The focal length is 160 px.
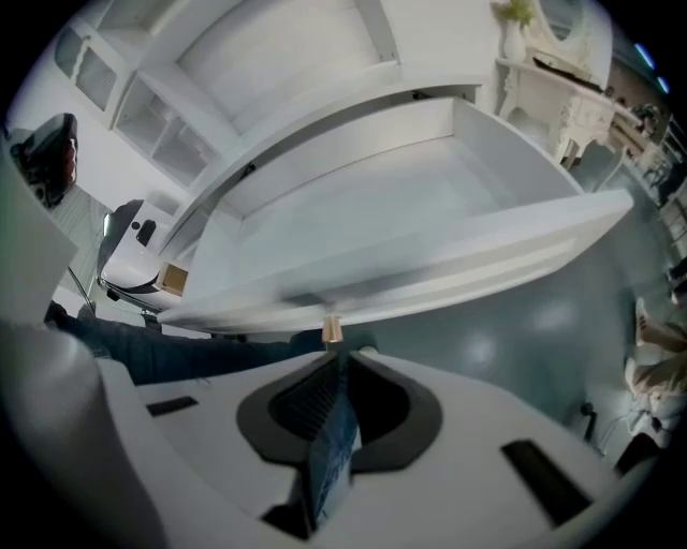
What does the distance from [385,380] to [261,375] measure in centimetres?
6.0

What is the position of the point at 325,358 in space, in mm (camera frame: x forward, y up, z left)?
(92, -53, 10)

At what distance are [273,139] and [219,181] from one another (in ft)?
0.443

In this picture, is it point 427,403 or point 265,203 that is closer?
point 427,403

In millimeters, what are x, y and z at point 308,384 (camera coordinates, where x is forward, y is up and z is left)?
(69, -54, 17)

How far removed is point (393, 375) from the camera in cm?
7.0

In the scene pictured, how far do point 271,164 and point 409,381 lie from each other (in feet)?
1.220

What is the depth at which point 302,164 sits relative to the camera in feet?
0.891

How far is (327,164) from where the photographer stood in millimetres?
274

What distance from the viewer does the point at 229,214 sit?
1.066ft

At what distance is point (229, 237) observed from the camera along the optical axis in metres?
0.321

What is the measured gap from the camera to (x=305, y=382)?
0.067 metres

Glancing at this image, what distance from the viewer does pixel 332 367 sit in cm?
9.1

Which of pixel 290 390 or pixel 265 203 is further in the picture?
pixel 265 203

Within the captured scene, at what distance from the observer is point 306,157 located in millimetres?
260

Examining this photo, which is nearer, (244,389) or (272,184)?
(244,389)

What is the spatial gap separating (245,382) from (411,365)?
0.085 meters

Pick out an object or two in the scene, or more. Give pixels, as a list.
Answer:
- small brass knob (333, 330)
